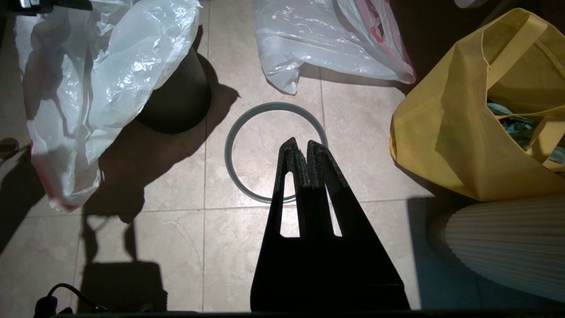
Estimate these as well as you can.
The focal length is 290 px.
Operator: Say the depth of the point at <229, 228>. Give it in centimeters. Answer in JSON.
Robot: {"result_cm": 65.4}
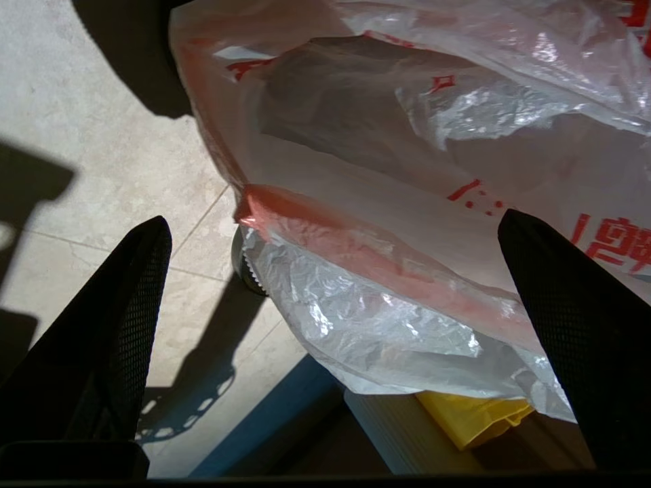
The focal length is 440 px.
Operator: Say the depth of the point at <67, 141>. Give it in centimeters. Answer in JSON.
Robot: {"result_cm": 39.4}
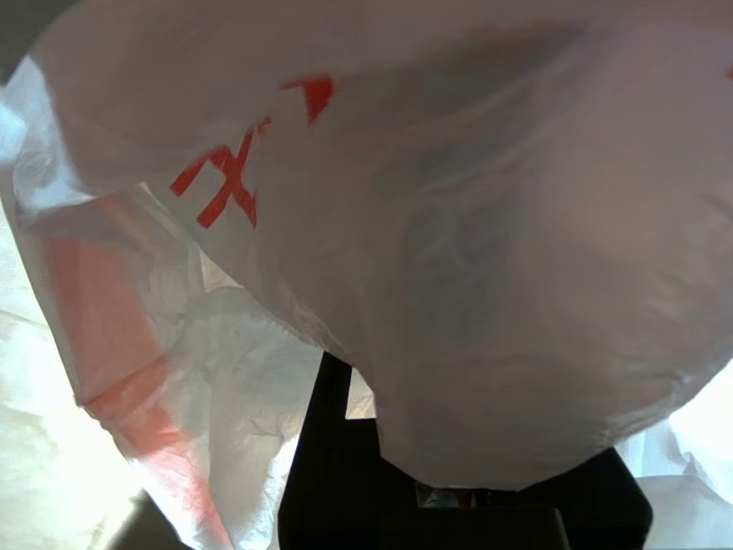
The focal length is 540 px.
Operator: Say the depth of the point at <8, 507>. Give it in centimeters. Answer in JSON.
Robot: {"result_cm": 42.6}
